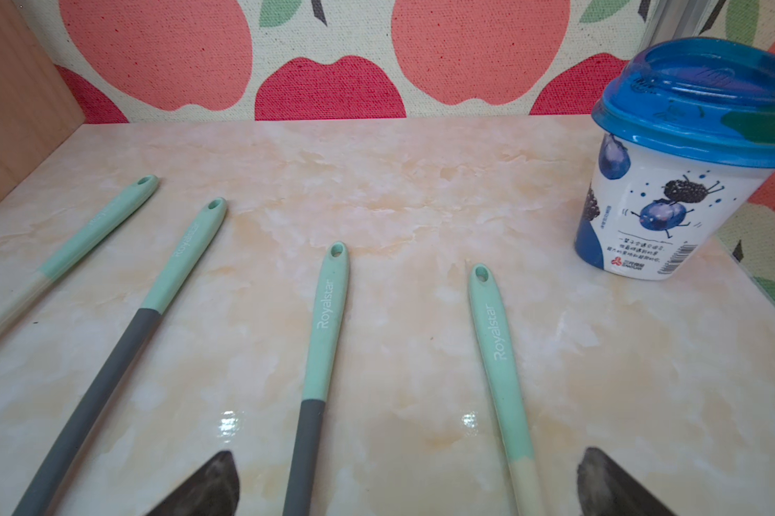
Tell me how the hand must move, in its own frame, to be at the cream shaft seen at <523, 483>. 0.051 meters to the right, 0.056 meters down, 0.035 meters forward
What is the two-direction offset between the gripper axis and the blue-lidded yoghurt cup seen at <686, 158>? 0.139 meters to the right, 0.056 meters up
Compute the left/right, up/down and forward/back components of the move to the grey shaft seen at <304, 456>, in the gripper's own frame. 0.044 meters to the left, 0.049 meters down, 0.041 meters forward
